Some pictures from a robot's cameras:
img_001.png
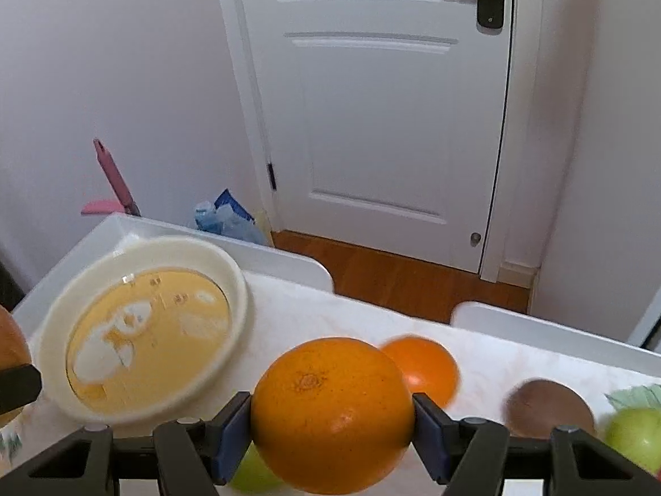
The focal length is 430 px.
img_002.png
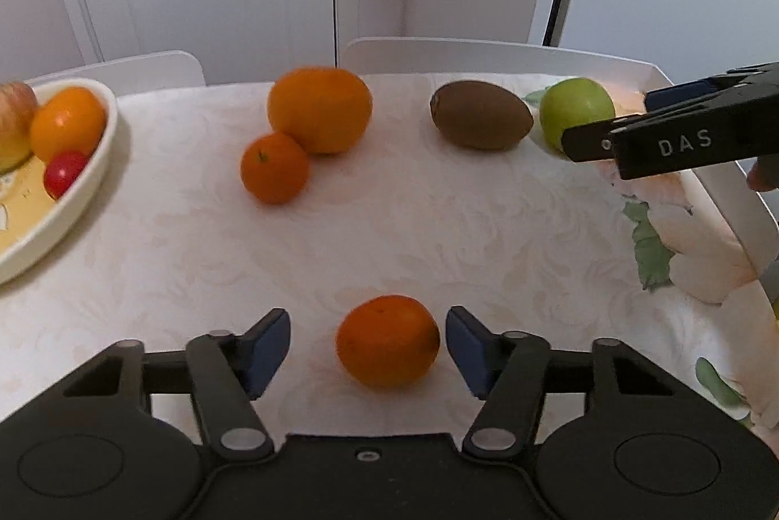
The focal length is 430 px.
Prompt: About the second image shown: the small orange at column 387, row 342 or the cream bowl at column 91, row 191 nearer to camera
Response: the small orange

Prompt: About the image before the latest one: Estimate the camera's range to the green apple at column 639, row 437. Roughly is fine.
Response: ~0.20 meters

